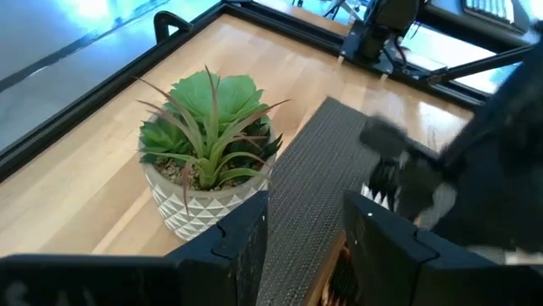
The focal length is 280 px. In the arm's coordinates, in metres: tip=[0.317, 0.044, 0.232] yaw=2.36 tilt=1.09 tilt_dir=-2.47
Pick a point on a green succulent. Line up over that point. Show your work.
Green succulent: at (208, 145)
Going straight down, the gripper lands: below the image
Gap right in the image ≈ -0.048 m
Gap up in the image ≈ 0.108 m
Image right, in the arm's axes = (cos(yaw), sin(yaw)) = (cos(2.36), sin(2.36)) = (-0.710, 0.704)
Image up, in the arm's axes = (-sin(yaw), cos(yaw)) = (-0.704, -0.710)
Move = gap right × image right + gap up × image up = -0.048 × (-0.710, 0.704) + 0.108 × (-0.704, -0.710) = (-0.042, -0.110) m
Goal = tip + move = (0.317, 0.044) + (-0.042, -0.110) = (0.275, -0.066) m
Distance to move = √((-0.042)² + (-0.110)²) = 0.118 m
Already lined up (within 0.02 m)? 0.118 ≥ 0.02, so no
